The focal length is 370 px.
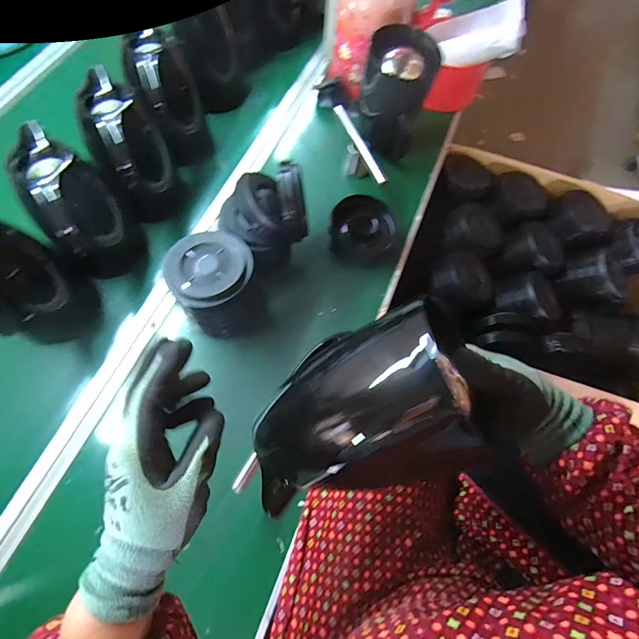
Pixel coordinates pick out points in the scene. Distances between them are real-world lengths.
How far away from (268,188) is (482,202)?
48.6cm

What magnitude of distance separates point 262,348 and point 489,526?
1.301ft

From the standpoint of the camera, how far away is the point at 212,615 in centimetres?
48.4

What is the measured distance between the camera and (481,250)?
0.762 m

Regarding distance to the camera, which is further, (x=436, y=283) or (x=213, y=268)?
(x=436, y=283)

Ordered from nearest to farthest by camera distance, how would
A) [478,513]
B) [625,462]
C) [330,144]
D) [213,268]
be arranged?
1. [625,462]
2. [478,513]
3. [213,268]
4. [330,144]

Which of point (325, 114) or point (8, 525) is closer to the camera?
point (8, 525)

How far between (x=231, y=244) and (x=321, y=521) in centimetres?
39.1

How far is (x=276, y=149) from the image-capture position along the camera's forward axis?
78.8 centimetres

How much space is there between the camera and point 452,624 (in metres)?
0.241

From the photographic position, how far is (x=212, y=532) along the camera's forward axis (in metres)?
0.520

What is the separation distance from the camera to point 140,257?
64.5 centimetres

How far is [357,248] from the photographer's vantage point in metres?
0.658

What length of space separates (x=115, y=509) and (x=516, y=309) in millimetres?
723

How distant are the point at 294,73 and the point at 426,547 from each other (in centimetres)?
97.1

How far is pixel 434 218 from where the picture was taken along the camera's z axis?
75.8 centimetres

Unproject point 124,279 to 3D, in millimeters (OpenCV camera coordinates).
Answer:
(-335, -69, 633)

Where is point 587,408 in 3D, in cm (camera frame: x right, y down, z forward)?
(24.7, 8.2, 33.9)

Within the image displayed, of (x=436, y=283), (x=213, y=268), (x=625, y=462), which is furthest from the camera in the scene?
(x=436, y=283)

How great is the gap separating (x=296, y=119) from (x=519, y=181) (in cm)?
52.8

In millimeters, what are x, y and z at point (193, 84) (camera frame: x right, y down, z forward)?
(-231, -428, 670)

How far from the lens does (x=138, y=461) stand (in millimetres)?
251
